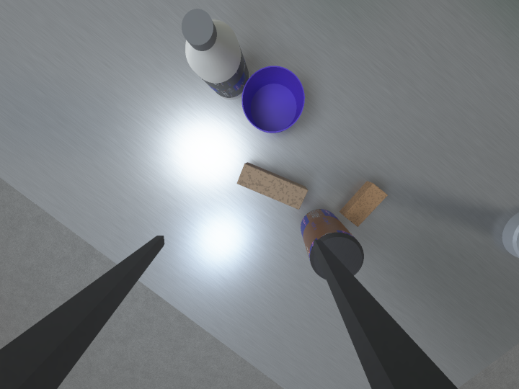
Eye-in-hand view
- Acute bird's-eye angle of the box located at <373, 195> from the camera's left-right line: 52 degrees
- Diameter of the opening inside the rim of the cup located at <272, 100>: 8 cm
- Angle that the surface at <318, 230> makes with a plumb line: 0 degrees
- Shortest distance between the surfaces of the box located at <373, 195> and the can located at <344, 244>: 1 cm
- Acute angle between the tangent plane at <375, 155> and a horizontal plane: 0 degrees
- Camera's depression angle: 78 degrees
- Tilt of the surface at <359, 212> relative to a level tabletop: 0 degrees
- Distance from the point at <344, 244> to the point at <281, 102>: 23 cm
